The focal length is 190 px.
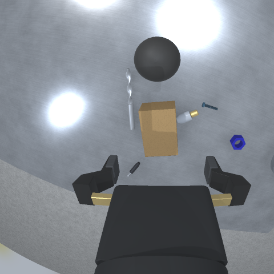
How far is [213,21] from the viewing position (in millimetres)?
234

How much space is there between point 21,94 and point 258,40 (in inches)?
18.58

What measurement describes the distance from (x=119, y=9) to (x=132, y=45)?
0.066m

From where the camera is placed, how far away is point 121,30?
26.6cm

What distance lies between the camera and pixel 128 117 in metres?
0.335

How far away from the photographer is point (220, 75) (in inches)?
10.71

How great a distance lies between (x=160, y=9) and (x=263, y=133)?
0.294 metres

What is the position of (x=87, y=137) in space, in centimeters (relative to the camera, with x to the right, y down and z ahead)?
(-10.2, 0.1, 36.9)

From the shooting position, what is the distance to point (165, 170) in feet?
1.236

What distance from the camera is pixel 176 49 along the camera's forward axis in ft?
0.739

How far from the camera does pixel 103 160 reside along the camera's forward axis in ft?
1.276

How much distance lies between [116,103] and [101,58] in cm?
8.4

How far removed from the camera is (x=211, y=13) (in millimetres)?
229

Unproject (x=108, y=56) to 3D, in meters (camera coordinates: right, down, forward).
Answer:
(-0.051, -0.133, 0.290)

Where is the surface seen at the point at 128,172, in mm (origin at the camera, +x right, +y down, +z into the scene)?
(-18, 75, 393)

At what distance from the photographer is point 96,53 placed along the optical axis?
290 mm
